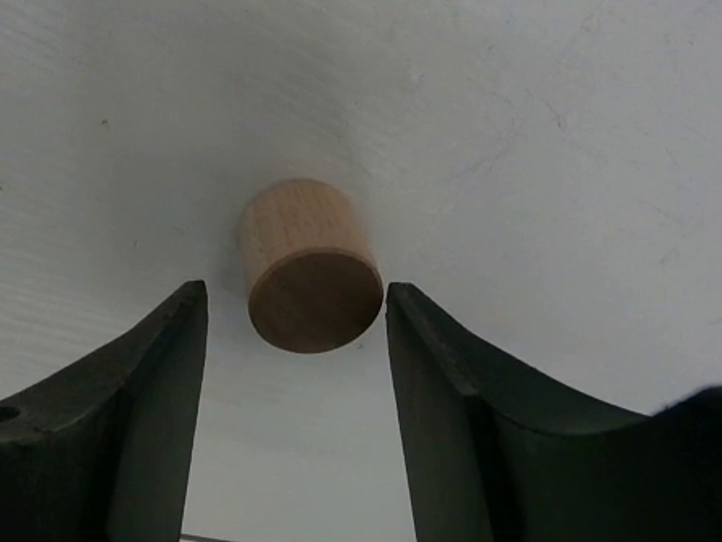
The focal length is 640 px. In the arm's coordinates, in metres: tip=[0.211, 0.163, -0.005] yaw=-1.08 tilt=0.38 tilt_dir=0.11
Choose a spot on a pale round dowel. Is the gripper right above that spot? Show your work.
Pale round dowel: at (311, 270)
Going straight down, the gripper lands at: (301, 284)
Error right in the picture ≈ 0.000 m
Error up in the picture ≈ 0.016 m
Picture right, in the arm's axes = (cos(yaw), sin(yaw)) = (cos(-1.08), sin(-1.08)) = (0.471, -0.882)
Picture up, in the arm's axes = (-sin(yaw), cos(yaw)) = (0.882, 0.471)
Move = error right * picture right + error up * picture up = 0.000 * (0.471, -0.882) + 0.016 * (0.882, 0.471) = (0.014, 0.008) m
New position = tip + move = (0.211, 0.163) + (0.014, 0.008) = (0.225, 0.171) m
Distance to move = sqrt(0.014^2 + 0.008^2) = 0.016 m
Lined up (within 0.02 m)? 0.016 < 0.02, so yes
